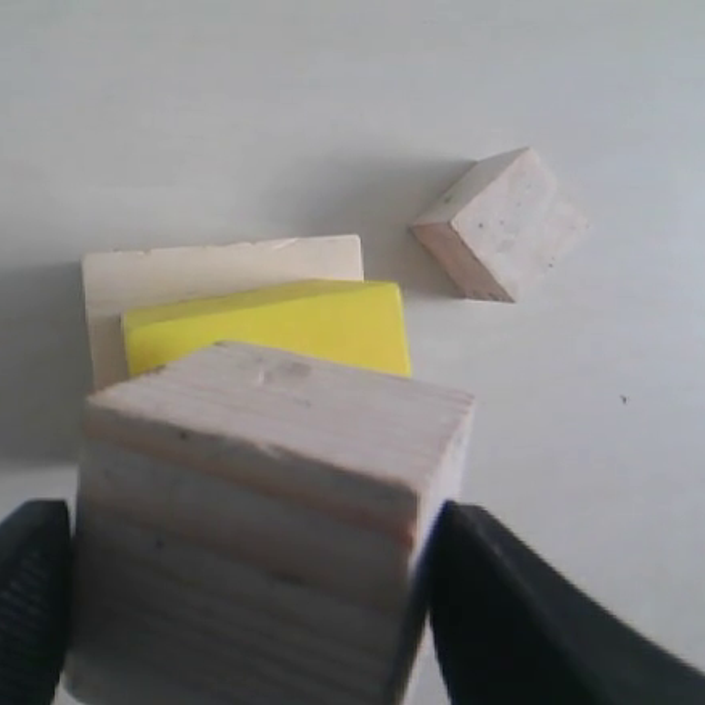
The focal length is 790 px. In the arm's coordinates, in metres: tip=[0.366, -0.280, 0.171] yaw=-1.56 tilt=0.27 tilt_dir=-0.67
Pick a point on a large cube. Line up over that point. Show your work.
Large cube: at (264, 486)
Where the gripper would land: (263, 561)
Offset right in the image ~ -0.004 m
Offset up in the image ~ 0.018 m
Image right, in the arm's axes = (cos(yaw), sin(yaw)) = (cos(-1.56), sin(-1.56)) = (0.011, -1.000)
Image up, in the arm's axes = (-sin(yaw), cos(yaw)) = (1.000, 0.011)
Move = offset right * image right + offset up * image up = -0.004 * (0.011, -1.000) + 0.018 * (1.000, 0.011) = (0.018, 0.004) m
Target = tip + move = (0.366, -0.280) + (0.018, 0.004) = (0.384, -0.276) m
Distance to move = sqrt(0.018**2 + 0.004**2) = 0.018 m
Lined up before the move (within 0.02 m)? 0.018 < 0.02, so yes
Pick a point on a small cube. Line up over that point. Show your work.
Small cube: at (504, 224)
Where the gripper would land: (263, 561)
Offset right in the image ~ 0.114 m
Offset up in the image ~ 0.053 m
Image right, in the arm's axes = (cos(yaw), sin(yaw)) = (cos(-1.56), sin(-1.56)) = (0.011, -1.000)
Image up, in the arm's axes = (-sin(yaw), cos(yaw)) = (1.000, 0.011)
Move = offset right * image right + offset up * image up = 0.114 * (0.011, -1.000) + 0.053 * (1.000, 0.011) = (0.054, -0.113) m
Target = tip + move = (0.366, -0.280) + (0.054, -0.113) = (0.420, -0.393) m
Distance to move = sqrt(0.054**2 + (-0.113)**2) = 0.125 m
Lined up before the move (within 0.02 m)? 0.125 >= 0.02, so no
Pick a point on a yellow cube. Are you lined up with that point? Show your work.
Yellow cube: at (346, 322)
Where the gripper would land: (263, 561)
Offset right in the image ~ 0.027 m
Offset up in the image ~ 0.031 m
Image right, in the arm's axes = (cos(yaw), sin(yaw)) = (cos(-1.56), sin(-1.56)) = (0.011, -1.000)
Image up, in the arm's axes = (-sin(yaw), cos(yaw)) = (1.000, 0.011)
Move = offset right * image right + offset up * image up = 0.027 * (0.011, -1.000) + 0.031 * (1.000, 0.011) = (0.031, -0.027) m
Target = tip + move = (0.366, -0.280) + (0.031, -0.027) = (0.397, -0.307) m
Distance to move = sqrt(0.031**2 + (-0.027)**2) = 0.041 m
Lined up (within 0.02 m)? 0.041 >= 0.02, so no
